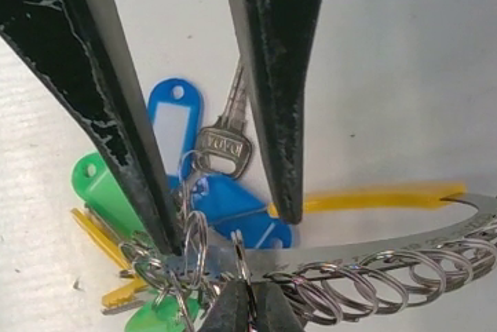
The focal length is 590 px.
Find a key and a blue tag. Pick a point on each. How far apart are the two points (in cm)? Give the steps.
Key: at (222, 142), depth ≈ 25.6 cm
Blue tag: at (174, 99), depth ≈ 25.6 cm
Difference in the image plane ≈ 2.8 cm
Depth difference = 25.6 - 25.6 = 0.0 cm
Total distance = √(difference in the image plane² + depth difference²) = √(2.8² + 0.0²) = 2.8 cm
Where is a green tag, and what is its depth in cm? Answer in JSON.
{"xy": [153, 327], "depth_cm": 25.9}
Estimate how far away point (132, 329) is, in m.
0.261
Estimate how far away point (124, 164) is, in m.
0.117
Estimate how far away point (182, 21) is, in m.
0.254
